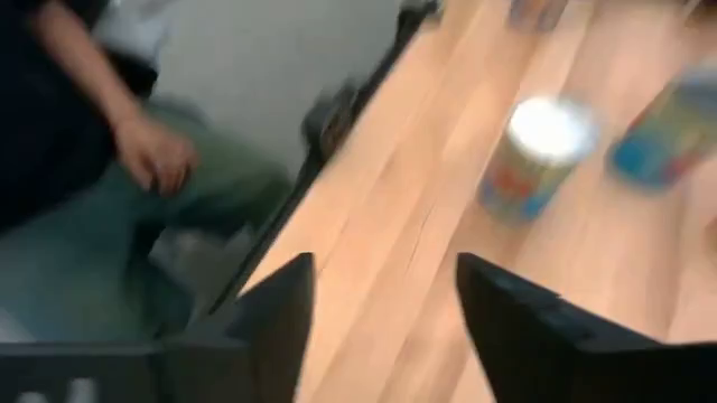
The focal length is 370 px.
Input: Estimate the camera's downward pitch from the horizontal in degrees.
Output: 61°
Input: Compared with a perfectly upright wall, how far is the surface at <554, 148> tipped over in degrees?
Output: 86°
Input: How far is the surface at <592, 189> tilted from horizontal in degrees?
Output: 0°
